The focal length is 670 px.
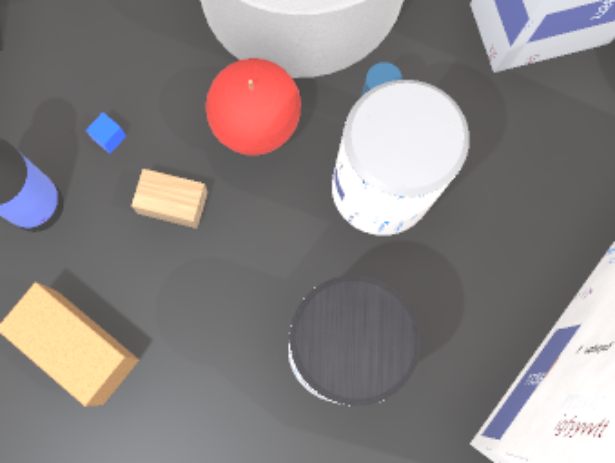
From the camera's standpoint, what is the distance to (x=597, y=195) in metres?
0.523

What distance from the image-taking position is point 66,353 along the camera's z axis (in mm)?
434

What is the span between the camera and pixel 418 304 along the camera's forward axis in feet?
1.639

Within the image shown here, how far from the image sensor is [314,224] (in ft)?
1.676

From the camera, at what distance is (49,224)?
498mm

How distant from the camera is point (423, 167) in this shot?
0.407 meters

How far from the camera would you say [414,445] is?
0.477 m

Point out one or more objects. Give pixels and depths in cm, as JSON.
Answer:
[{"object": "can", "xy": [354, 340], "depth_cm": 38.3}]

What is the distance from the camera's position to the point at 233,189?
51.5 cm
